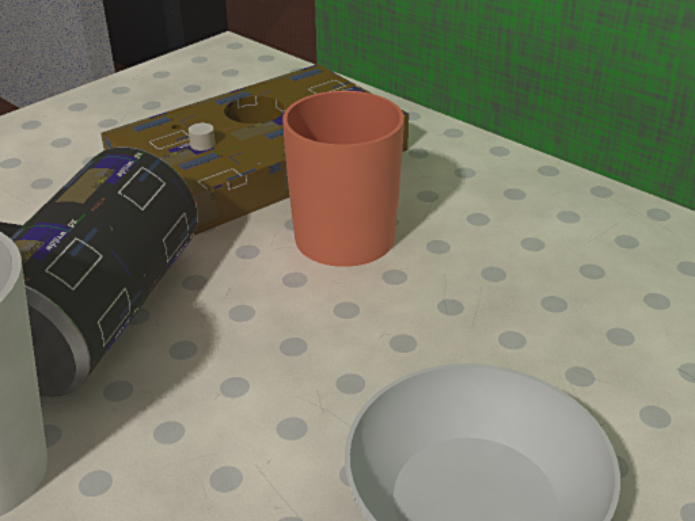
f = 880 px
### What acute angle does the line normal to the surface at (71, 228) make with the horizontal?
about 76 degrees

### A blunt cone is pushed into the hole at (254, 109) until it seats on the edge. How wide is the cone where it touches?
about 1.5 inches

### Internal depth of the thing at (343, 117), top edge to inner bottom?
about 2.9 inches

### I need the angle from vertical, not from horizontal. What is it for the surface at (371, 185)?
about 2 degrees

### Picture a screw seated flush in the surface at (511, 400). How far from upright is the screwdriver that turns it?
about 56 degrees

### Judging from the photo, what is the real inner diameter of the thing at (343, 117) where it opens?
about 2.3 inches

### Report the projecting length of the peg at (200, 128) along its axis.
about 0.4 inches

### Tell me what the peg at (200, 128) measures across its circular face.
about 0.6 inches

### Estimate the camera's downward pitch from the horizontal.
about 36 degrees

